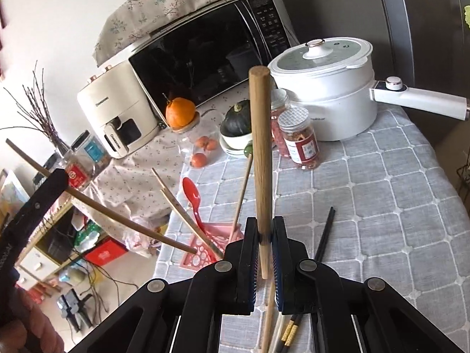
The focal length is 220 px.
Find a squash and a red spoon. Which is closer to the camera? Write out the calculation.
Squash: at (235, 124), depth ~ 50.0 cm
Red spoon: at (192, 193), depth ~ 29.3 cm
Comparison: 29.3 < 50.0
Answer: red spoon
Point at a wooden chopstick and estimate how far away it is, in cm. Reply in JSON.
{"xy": [172, 200], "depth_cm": 28.5}
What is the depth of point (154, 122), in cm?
66.8
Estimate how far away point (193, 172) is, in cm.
57.7
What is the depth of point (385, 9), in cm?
38.0
